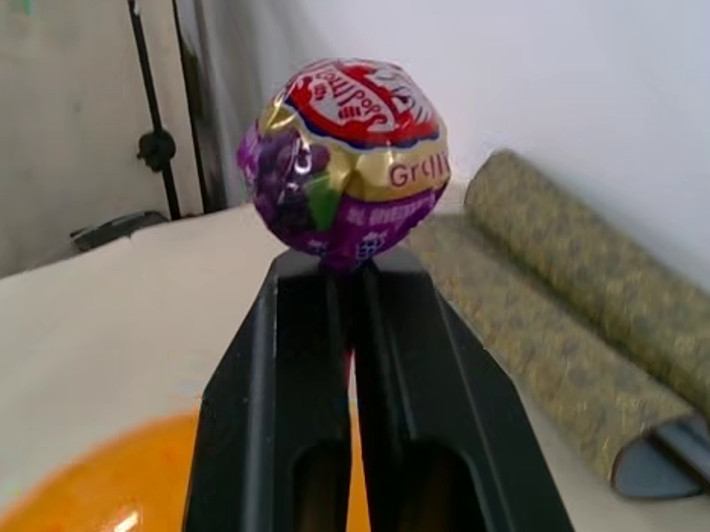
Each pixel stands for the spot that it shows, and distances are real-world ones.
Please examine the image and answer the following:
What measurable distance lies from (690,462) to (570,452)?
2.45 inches

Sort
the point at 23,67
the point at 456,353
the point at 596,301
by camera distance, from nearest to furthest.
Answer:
the point at 456,353, the point at 596,301, the point at 23,67

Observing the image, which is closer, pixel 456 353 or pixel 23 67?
pixel 456 353

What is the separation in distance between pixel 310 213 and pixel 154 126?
3.335 ft

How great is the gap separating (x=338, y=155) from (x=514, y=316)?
1.269ft

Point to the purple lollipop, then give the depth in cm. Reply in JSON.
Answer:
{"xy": [350, 164], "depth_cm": 7.0}

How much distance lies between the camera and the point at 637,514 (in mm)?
336

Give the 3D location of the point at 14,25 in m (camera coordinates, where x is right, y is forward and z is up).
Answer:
(-0.499, 0.814, 0.353)

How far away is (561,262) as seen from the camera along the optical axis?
514 millimetres

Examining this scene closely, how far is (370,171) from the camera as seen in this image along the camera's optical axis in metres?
0.07

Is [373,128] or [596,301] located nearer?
[373,128]

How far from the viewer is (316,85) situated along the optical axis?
0.250 feet

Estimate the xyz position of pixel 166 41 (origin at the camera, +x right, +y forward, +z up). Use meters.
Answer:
(-0.317, 0.963, 0.378)

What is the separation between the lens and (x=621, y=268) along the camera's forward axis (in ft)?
1.55

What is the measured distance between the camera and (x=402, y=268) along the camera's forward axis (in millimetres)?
81

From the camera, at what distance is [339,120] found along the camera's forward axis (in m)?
0.07

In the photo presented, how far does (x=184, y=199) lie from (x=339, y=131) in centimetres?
110.8

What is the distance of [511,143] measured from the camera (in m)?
0.62
